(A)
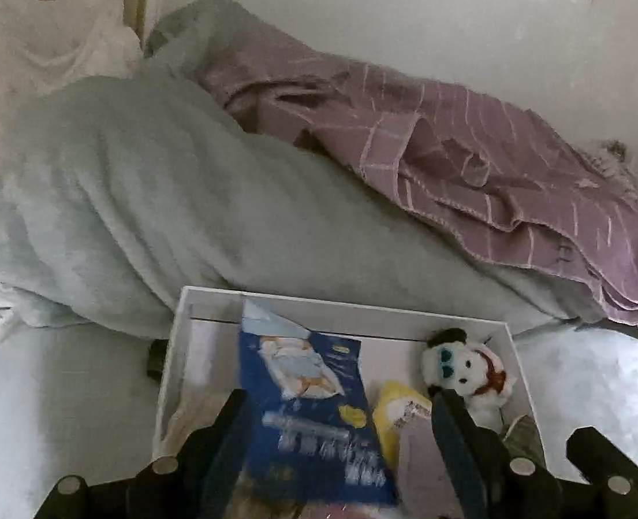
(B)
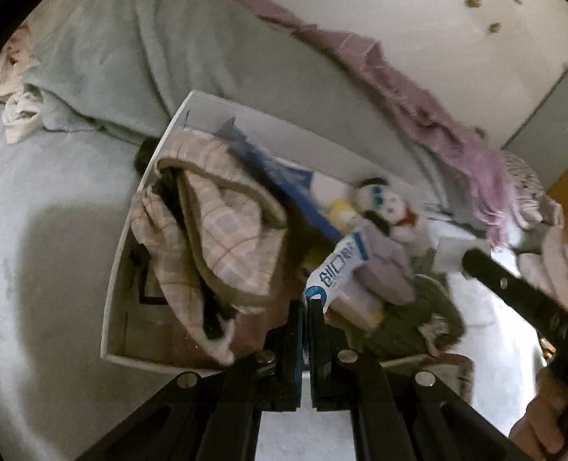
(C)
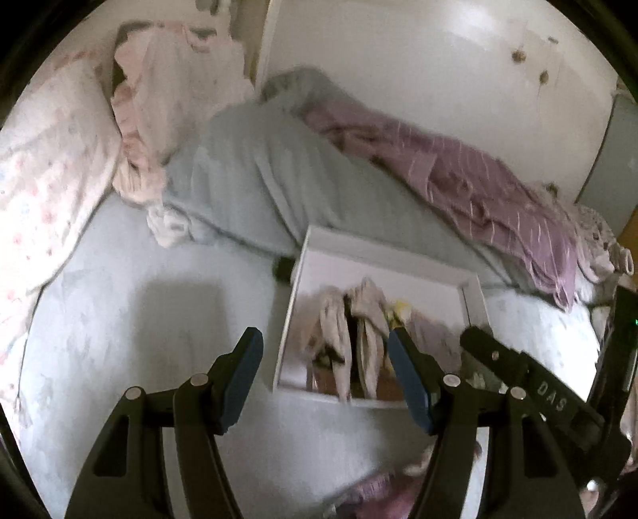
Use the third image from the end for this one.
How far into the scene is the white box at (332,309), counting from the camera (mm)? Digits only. 250
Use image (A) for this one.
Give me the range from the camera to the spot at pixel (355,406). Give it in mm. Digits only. 198
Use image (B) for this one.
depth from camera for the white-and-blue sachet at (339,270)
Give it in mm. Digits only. 139
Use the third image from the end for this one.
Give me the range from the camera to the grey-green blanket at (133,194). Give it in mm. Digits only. 213
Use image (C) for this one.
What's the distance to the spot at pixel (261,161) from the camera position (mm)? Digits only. 272
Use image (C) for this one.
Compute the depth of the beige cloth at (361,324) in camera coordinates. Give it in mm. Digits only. 195
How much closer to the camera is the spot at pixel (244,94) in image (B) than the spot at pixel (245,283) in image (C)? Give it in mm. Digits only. 108
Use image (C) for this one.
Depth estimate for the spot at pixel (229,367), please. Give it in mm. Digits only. 81
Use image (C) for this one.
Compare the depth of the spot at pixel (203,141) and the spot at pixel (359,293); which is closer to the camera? spot at pixel (359,293)
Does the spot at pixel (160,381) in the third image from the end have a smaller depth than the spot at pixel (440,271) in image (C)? yes
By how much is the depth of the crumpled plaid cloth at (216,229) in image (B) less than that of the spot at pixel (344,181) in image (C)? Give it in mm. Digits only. 210
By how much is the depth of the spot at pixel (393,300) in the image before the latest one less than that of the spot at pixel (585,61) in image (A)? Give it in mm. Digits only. 610
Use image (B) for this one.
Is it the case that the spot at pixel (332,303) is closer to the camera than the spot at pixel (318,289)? no
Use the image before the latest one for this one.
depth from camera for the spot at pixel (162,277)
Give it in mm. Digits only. 79
